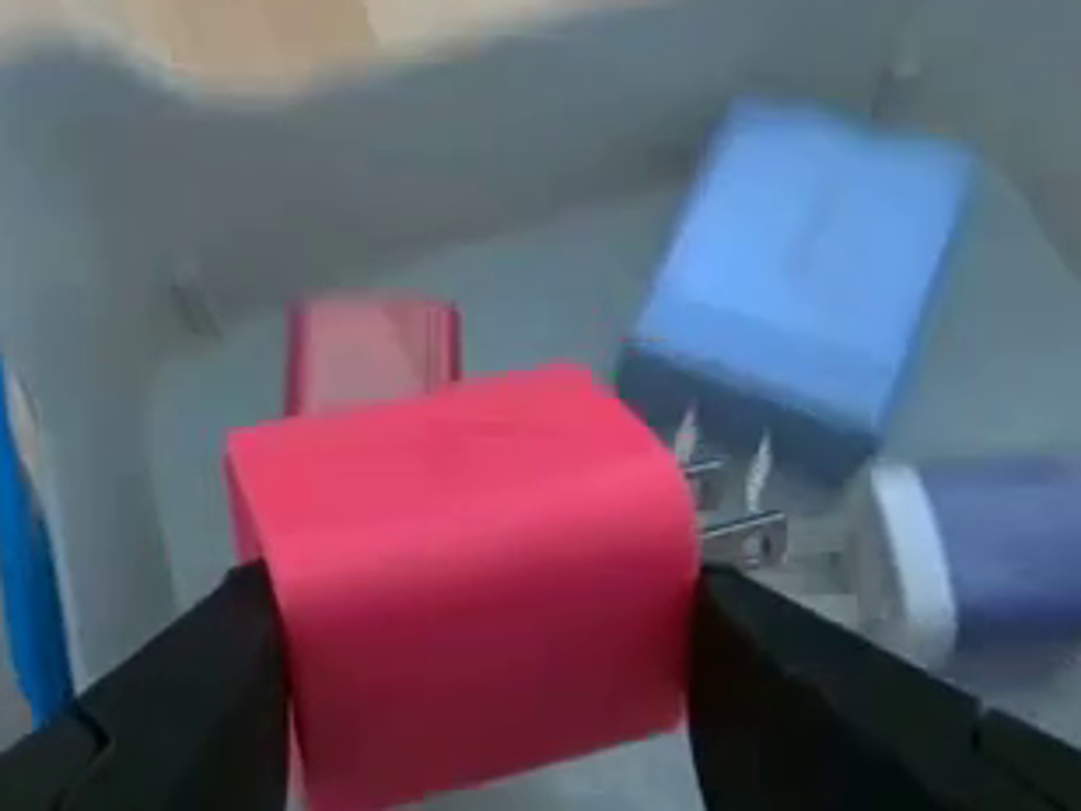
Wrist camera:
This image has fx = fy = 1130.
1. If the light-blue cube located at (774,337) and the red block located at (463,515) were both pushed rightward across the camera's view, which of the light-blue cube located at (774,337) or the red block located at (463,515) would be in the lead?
the light-blue cube
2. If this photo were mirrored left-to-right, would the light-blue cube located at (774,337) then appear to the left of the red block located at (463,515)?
yes
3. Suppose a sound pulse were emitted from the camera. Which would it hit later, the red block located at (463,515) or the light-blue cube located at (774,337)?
the light-blue cube
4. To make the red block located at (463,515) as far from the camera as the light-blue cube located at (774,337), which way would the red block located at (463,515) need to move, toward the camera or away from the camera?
away from the camera
